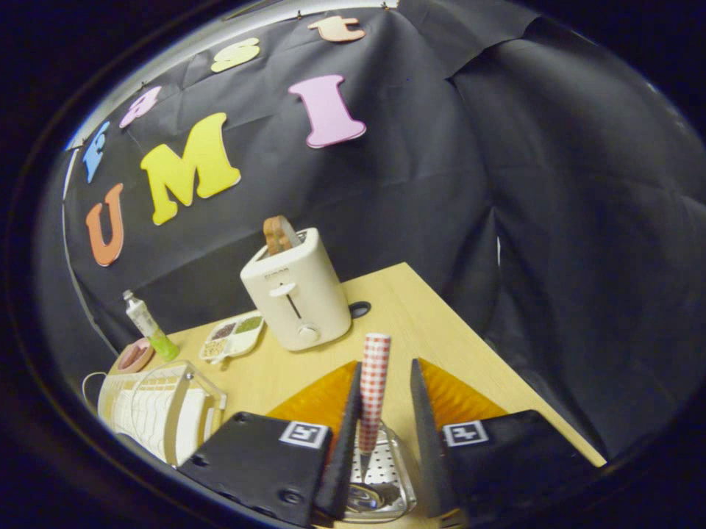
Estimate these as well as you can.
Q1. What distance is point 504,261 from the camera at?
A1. About 70.9 cm.

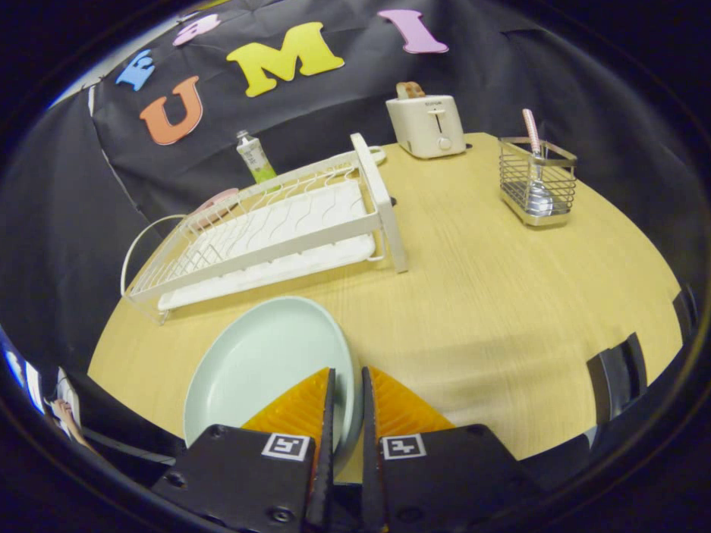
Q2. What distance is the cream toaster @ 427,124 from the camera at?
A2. About 41.4 cm.

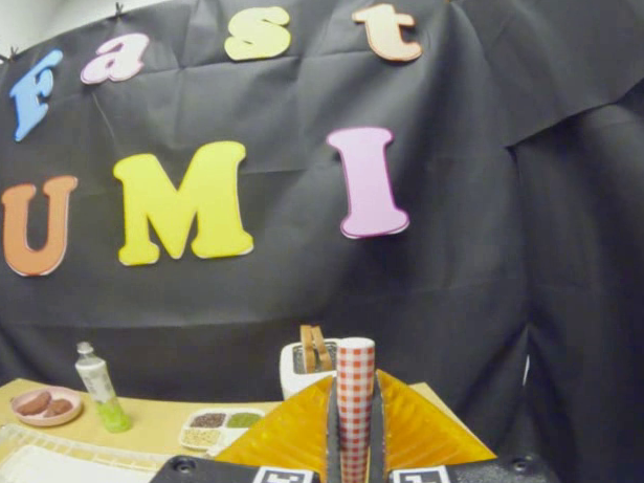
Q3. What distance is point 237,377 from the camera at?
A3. About 76.2 cm.

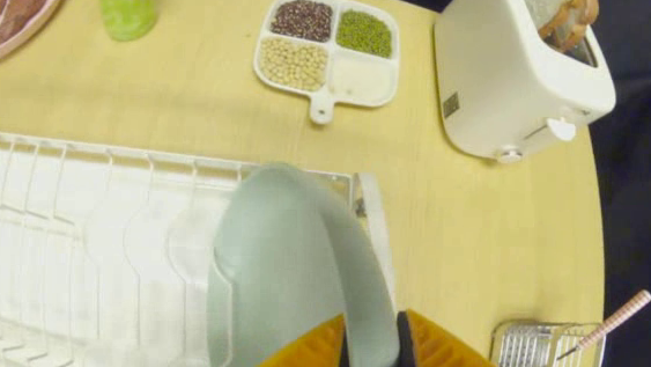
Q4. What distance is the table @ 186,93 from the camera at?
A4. About 37.2 cm.

